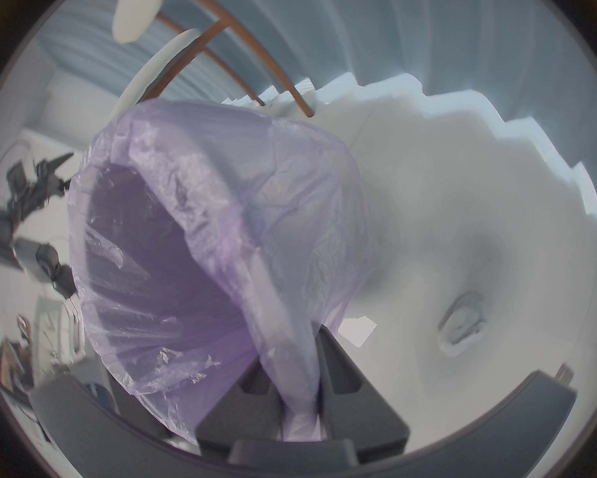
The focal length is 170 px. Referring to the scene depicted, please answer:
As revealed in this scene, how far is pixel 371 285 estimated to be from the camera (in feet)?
1.061

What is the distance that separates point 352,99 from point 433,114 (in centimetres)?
25.7

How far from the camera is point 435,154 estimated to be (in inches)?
11.77

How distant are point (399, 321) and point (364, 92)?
0.657 meters

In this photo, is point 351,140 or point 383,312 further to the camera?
point 351,140

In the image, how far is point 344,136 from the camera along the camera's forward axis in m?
0.434

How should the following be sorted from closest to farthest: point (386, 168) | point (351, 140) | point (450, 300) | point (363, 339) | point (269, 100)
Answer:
point (450, 300) → point (363, 339) → point (386, 168) → point (351, 140) → point (269, 100)

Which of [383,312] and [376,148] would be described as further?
[376,148]

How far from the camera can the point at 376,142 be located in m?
0.380

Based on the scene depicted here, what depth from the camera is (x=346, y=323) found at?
0.330 metres

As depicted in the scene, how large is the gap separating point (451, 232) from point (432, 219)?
47 millimetres

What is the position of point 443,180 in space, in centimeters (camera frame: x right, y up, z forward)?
(31.3, 12.8, 28.4)

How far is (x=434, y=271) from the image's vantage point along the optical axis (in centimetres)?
26.7

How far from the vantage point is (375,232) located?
0.344 metres

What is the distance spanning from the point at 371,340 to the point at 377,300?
0.278 feet

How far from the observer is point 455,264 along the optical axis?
24.8cm

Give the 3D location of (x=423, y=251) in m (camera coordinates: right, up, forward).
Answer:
(0.246, -0.025, 0.285)

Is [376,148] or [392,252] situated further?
[376,148]

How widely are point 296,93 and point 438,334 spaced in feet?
2.320

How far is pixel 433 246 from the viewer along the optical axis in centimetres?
27.7

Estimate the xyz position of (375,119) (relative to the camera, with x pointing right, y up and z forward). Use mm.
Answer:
(215, 336, 391)

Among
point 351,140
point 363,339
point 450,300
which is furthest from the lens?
point 351,140

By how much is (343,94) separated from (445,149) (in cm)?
38.9
